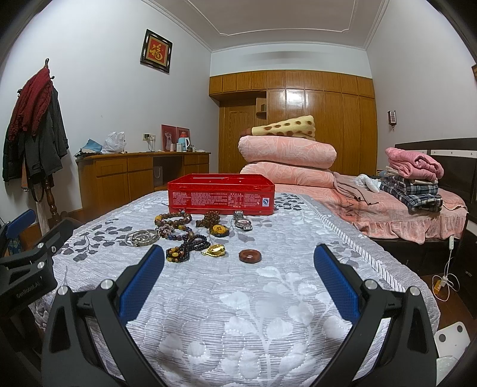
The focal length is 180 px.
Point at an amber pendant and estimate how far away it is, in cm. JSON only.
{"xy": [218, 229], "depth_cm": 31.0}
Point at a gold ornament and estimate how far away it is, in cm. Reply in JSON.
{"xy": [214, 249], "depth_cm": 24.2}
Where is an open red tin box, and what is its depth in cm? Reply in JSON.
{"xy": [220, 195], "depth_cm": 39.7}
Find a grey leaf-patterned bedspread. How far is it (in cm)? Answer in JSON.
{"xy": [227, 298], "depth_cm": 15.2}
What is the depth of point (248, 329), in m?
0.116
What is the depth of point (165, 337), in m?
0.099
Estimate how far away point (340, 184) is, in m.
1.027
